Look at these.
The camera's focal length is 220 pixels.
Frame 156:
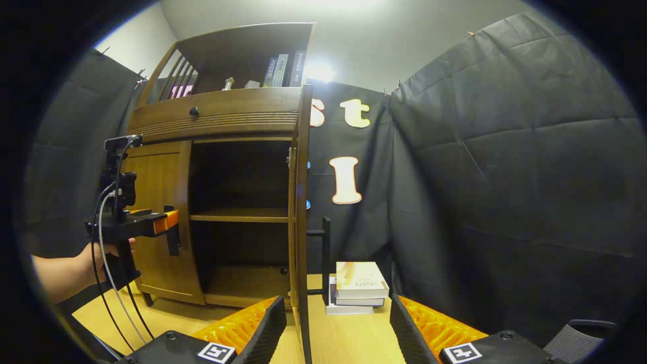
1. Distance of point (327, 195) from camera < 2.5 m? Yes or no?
yes
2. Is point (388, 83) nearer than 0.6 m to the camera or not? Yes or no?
no
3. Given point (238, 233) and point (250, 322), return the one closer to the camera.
point (250, 322)
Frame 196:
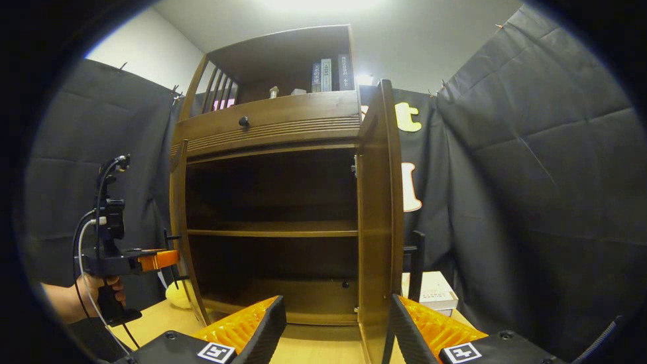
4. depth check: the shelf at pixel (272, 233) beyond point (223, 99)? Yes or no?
no
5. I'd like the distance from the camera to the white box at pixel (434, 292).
0.539 m
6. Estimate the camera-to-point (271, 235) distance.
0.472 m
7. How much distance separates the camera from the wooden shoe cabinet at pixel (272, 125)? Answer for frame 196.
0.498 m
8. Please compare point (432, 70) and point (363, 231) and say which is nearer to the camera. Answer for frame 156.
point (432, 70)
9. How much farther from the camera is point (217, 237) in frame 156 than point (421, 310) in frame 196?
0.719 m
